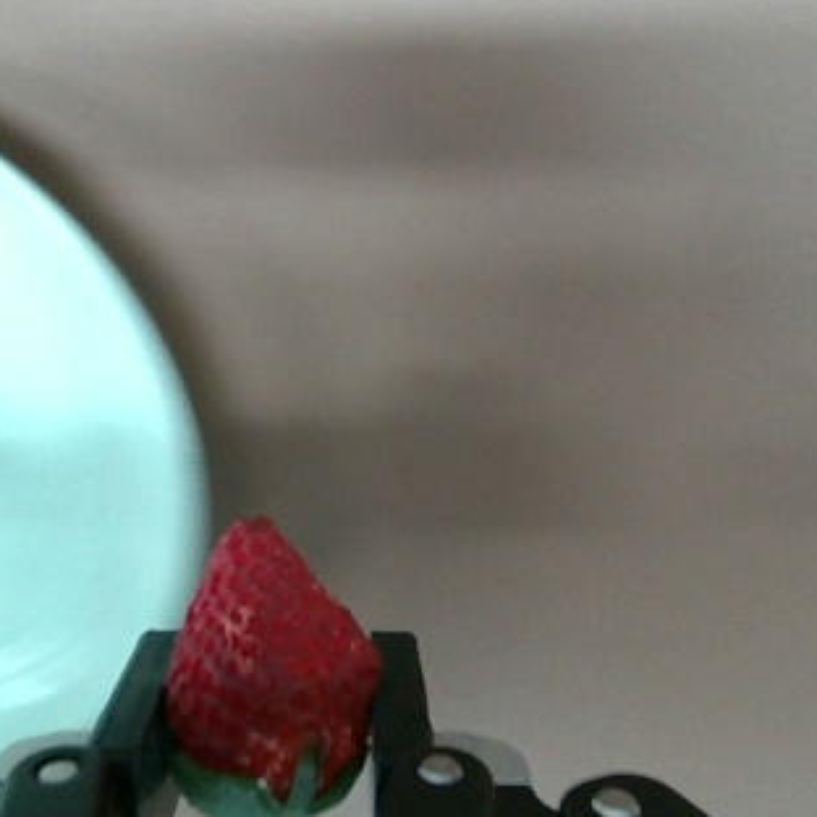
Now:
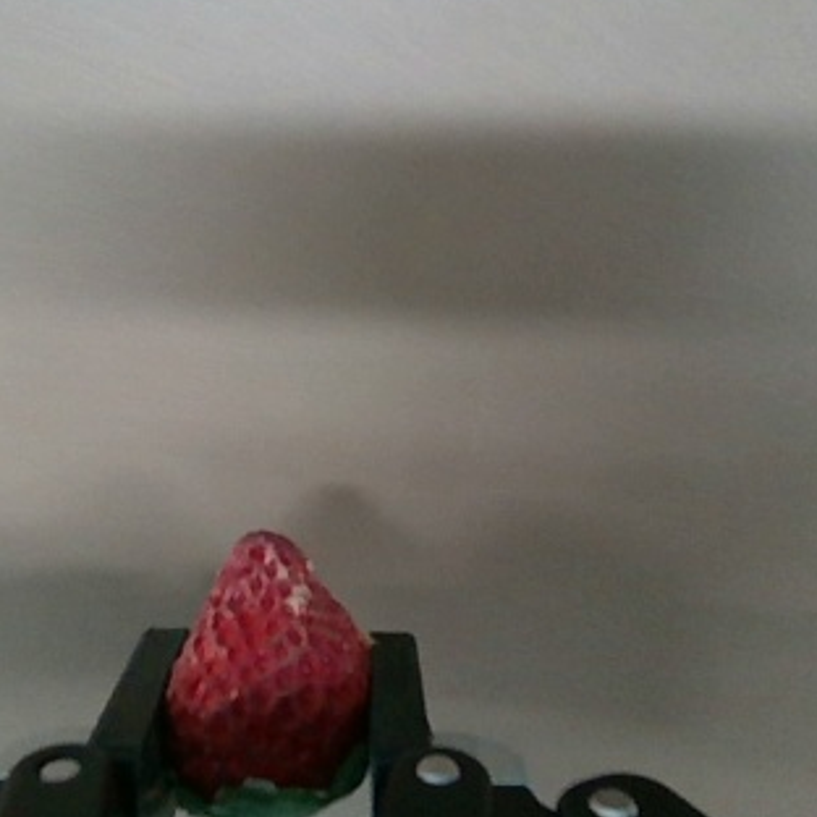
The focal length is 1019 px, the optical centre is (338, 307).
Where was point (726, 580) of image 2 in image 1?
out of view
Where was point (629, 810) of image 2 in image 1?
on the gripper
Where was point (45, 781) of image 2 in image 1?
on the gripper
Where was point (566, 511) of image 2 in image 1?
out of view
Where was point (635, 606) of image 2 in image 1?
out of view
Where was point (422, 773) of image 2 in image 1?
on the gripper
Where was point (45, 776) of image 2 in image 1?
on the gripper
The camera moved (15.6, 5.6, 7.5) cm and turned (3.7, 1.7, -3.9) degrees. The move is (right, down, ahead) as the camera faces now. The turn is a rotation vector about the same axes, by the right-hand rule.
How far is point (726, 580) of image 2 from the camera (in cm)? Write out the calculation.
In image 1: out of view, so can't triangulate
Depth ≈ 17.0 cm
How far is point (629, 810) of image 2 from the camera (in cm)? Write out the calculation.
In image 1: it moves with the camera, so can't triangulate
Depth ≈ 10.7 cm
